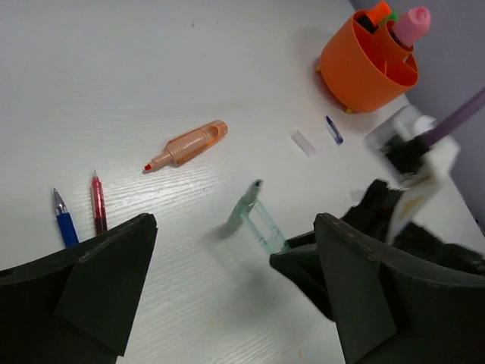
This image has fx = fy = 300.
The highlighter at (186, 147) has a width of 2.6 centimetres.
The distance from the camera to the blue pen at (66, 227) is 24.8 centimetres.
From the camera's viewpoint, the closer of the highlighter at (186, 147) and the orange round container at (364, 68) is the highlighter.
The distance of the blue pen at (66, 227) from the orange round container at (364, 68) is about 42.9 centimetres.
